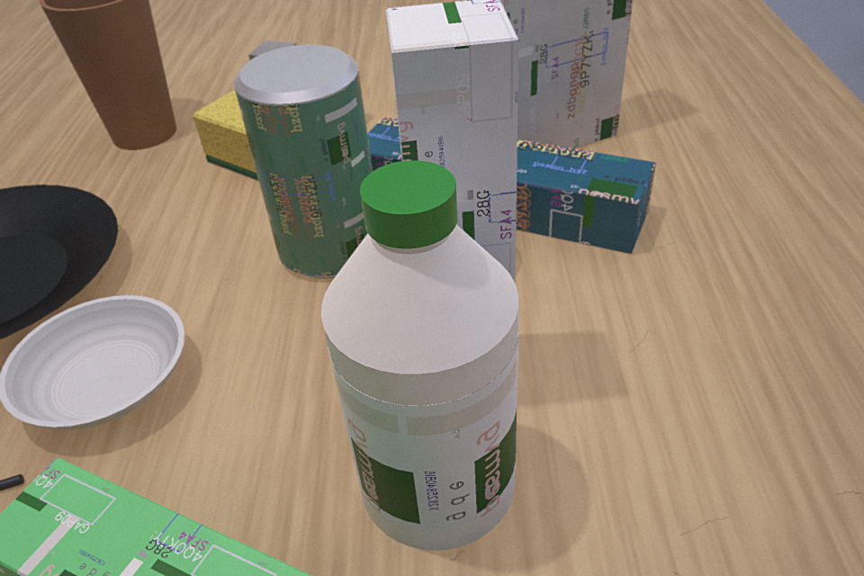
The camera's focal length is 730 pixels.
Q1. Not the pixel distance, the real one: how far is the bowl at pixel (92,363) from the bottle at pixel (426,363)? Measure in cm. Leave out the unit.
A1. 24.5

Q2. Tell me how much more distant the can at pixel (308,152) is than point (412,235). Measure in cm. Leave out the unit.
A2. 16.0

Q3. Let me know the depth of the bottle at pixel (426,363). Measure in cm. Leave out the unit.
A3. 23.1

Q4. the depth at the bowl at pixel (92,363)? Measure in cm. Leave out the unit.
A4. 39.4

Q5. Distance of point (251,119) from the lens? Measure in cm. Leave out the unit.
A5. 37.6

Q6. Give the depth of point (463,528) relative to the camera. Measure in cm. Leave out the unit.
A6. 29.6

